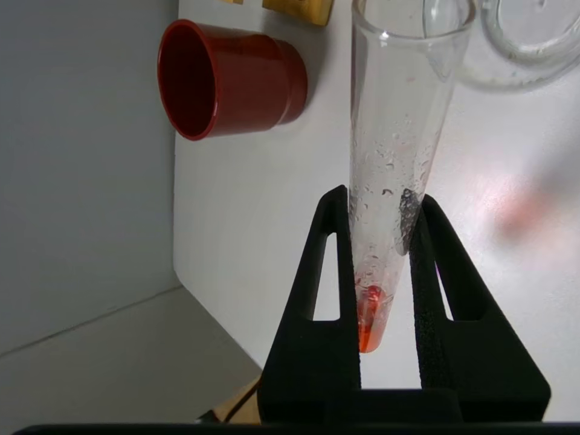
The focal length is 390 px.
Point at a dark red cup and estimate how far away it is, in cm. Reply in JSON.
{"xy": [231, 71], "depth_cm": 25.8}
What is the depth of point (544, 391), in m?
0.066
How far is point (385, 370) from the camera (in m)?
0.343
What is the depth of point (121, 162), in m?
0.458
